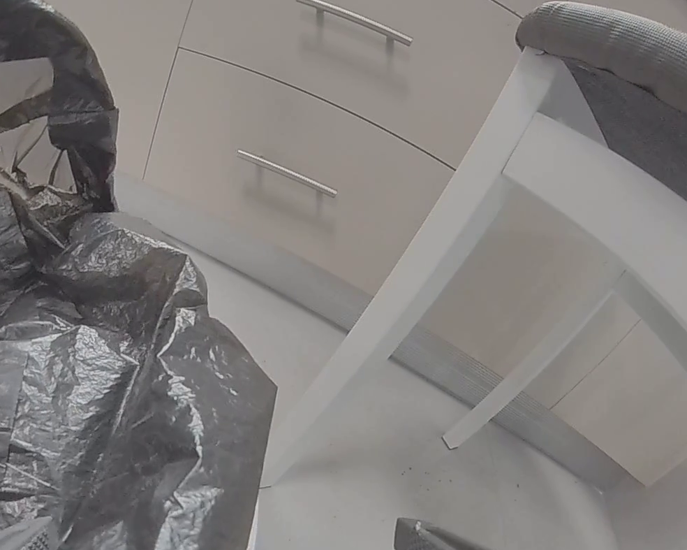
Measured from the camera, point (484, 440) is 26.0 inches away.
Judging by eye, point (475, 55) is 18.1 inches from the camera.
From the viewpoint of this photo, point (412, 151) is 20.4 inches away.
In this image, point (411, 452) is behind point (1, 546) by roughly 18.9 inches.
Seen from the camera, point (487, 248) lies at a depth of 22.2 inches.
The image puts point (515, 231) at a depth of 21.6 inches.
